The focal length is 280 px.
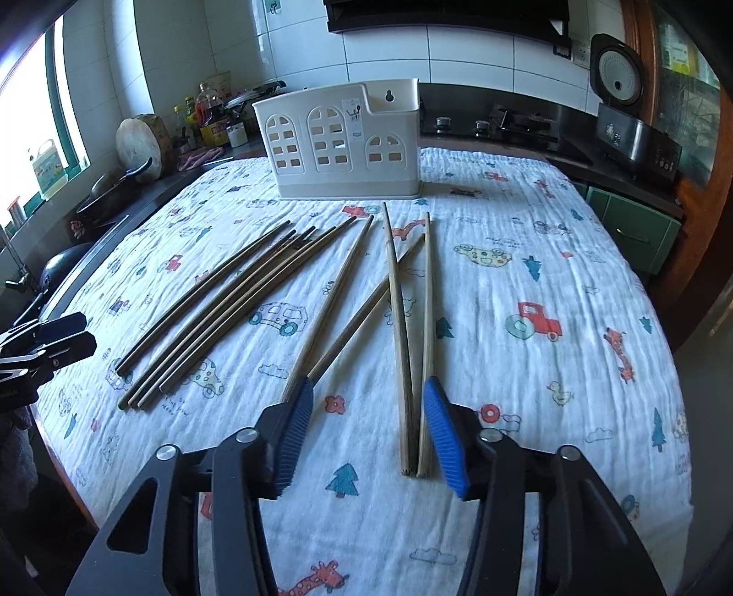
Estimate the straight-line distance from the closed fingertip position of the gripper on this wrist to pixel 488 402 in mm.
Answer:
72

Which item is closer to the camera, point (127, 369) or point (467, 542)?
point (467, 542)

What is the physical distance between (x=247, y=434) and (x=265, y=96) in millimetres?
1217

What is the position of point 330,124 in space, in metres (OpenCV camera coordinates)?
(-0.039, -0.206, 0.259)

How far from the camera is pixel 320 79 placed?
2.885 feet

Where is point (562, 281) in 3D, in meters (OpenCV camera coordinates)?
(0.169, -0.027, 0.199)

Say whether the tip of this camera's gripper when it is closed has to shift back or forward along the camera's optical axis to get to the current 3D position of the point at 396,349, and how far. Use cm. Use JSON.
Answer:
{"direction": "forward", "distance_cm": 3.7}

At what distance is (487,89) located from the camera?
749 mm

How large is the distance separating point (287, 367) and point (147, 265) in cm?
30.0

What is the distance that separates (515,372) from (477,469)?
0.108 metres

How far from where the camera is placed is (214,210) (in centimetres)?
38.0

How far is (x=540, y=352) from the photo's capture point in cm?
16.0

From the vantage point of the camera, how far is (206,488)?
0.202 feet

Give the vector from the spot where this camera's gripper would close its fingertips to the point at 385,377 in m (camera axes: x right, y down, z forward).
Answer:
(0.011, 0.002, 0.034)

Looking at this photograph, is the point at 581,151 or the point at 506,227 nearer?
the point at 506,227

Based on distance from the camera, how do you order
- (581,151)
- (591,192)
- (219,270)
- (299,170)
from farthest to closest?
(581,151)
(591,192)
(299,170)
(219,270)

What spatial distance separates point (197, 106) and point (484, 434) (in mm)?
1210

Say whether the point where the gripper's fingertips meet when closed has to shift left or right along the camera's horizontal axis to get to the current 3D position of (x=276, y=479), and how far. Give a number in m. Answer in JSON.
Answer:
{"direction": "left", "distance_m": 0.025}

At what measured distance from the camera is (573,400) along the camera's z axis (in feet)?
0.437

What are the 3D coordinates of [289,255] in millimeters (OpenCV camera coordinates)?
(-71, -53, 254)

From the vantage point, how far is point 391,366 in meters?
0.169

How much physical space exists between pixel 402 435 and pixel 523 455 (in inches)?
3.05

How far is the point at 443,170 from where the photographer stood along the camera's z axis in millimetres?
371

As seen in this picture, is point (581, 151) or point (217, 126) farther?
point (217, 126)

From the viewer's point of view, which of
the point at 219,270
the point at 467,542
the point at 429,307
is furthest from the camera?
the point at 219,270

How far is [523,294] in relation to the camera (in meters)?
0.194

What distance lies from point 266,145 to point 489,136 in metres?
0.601
